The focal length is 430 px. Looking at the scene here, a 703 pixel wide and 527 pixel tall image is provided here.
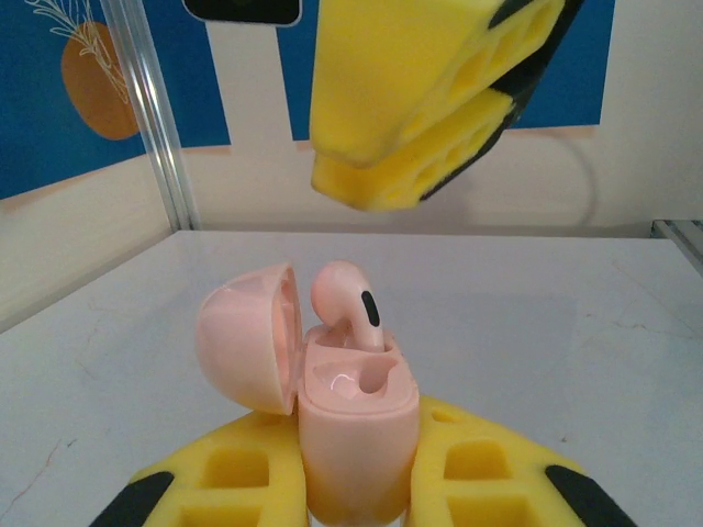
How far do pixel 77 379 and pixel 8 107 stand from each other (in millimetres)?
354

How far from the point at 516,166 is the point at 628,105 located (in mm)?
141

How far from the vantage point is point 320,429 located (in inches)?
2.59

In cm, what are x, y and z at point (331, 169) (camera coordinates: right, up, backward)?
(-0.5, 2.2, -10.0)

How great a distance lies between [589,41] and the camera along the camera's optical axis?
0.497m

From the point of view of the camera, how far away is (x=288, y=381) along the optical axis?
7.2cm

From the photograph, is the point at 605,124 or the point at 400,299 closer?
the point at 400,299

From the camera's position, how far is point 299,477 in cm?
6.3

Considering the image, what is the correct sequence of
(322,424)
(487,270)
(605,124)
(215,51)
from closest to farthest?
1. (322,424)
2. (487,270)
3. (605,124)
4. (215,51)

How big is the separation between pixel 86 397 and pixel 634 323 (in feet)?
1.527

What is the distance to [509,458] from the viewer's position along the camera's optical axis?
0.213 feet

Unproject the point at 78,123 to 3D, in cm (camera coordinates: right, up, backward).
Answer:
(-37.8, 19.3, -59.1)

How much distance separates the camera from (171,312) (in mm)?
472

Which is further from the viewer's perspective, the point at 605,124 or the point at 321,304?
the point at 605,124

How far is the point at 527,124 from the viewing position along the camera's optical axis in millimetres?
552

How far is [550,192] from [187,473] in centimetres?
60.5

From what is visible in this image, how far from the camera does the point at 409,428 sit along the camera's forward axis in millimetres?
67

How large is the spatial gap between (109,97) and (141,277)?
0.286 m

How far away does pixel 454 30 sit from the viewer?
7.3 cm

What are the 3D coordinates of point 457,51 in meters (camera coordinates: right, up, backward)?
(0.018, 0.037, -0.074)

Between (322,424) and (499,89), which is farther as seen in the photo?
(499,89)

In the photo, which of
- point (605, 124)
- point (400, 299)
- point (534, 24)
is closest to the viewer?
point (534, 24)

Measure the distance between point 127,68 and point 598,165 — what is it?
692 mm
